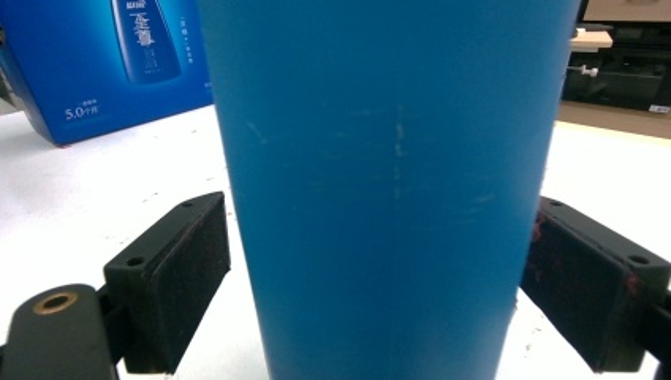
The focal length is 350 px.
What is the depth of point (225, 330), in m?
0.163
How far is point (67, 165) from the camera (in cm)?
33.4
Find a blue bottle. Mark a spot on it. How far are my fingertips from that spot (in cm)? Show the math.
Where the fingertips would meet: pixel (362, 209), depth ≈ 11.2 cm
Blue bottle: pixel (146, 41), depth ≈ 40.4 cm
Forward = object depth − fingertip depth = 40.4 − 11.2 = 29.2 cm
Right of the fingertips ≈ -23.2 cm
Down from the fingertips ≈ -18.1 cm
Total distance = √(forward² + right² + down²) = √(29.2² + (-23.2)² + (-18.1)²) = 41.5 cm
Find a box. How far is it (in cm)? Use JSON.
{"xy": [103, 59], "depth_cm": 37.7}
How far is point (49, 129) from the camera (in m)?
0.361
